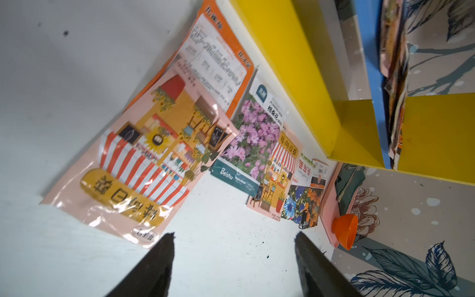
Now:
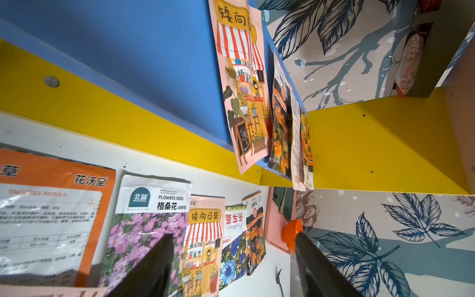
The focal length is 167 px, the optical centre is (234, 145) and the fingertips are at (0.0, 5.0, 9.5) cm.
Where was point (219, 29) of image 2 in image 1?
out of view
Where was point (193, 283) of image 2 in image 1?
[268, 190]
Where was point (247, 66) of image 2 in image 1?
out of view
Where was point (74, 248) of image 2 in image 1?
[228, 97]
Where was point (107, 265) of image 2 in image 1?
[238, 123]
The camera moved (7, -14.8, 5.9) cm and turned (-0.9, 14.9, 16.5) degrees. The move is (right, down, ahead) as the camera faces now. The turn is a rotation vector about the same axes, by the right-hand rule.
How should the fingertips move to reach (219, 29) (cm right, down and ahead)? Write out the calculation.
Same point in image 1: out of view, so can't triangulate
Depth ≈ 14.5 cm
Right of the camera ≈ -1.3 cm
Down from the camera ≈ -9.4 cm
Offset = (right, down, depth) - fingertips = (-1.3, -9.4, 14.5) - (0.0, 5.0, 9.5) = (-1.3, -14.4, 5.0) cm
Would closing now pinch that exact spot? no
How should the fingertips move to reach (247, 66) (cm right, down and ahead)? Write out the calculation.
Same point in image 1: out of view, so can't triangulate
Depth ≈ 17.0 cm
Right of the camera ≈ 1.3 cm
Down from the camera ≈ -7.5 cm
Offset = (right, down, depth) - fingertips = (1.3, -7.5, 17.0) - (0.0, 5.0, 9.5) = (1.3, -12.5, 7.5) cm
Would closing now pinch that exact spot? no
